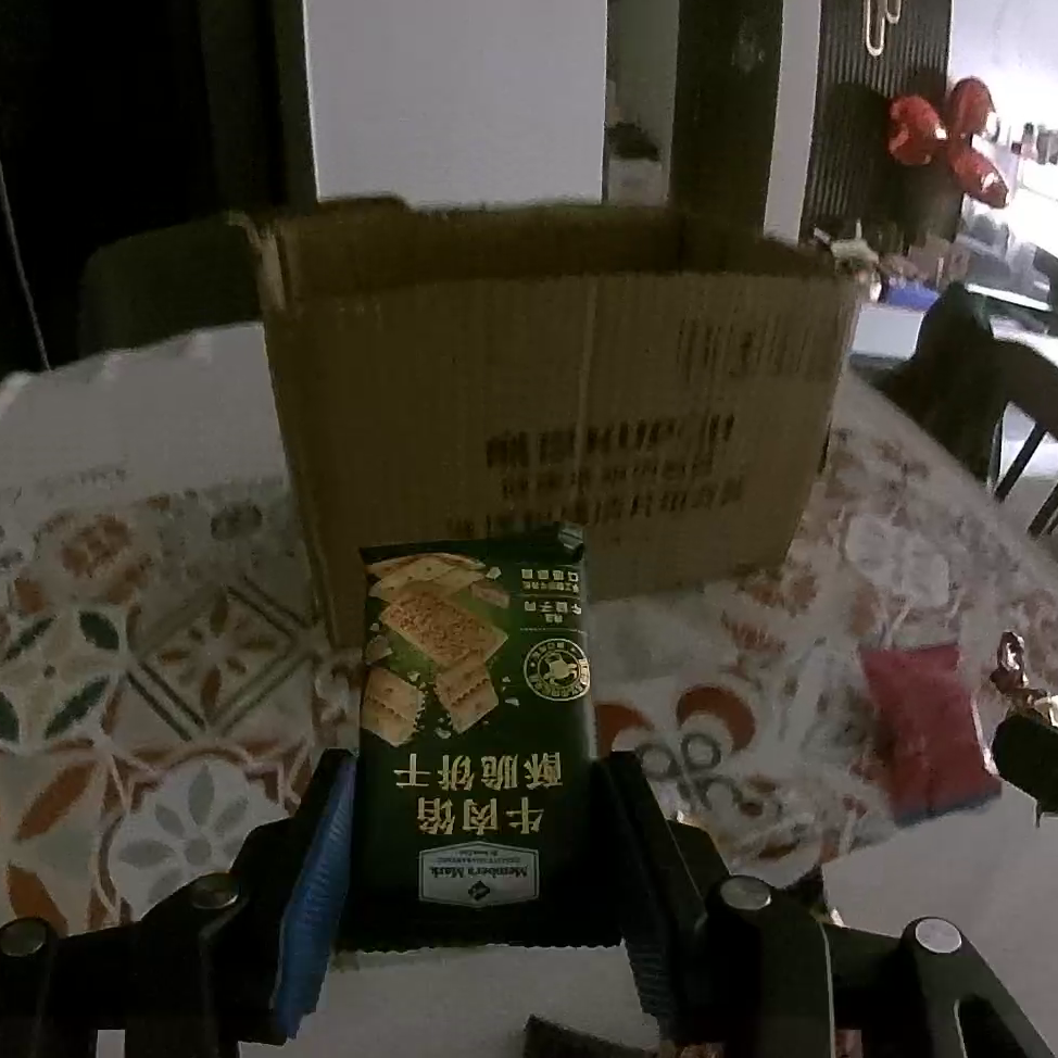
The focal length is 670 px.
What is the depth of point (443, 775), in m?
0.112
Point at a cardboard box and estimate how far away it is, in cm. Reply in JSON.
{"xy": [627, 373], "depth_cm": 21.5}
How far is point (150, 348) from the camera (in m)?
0.567
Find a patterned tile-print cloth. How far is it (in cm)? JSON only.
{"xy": [53, 721], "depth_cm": 25.0}
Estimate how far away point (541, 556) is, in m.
0.140
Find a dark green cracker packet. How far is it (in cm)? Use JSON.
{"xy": [476, 712], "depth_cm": 12.0}
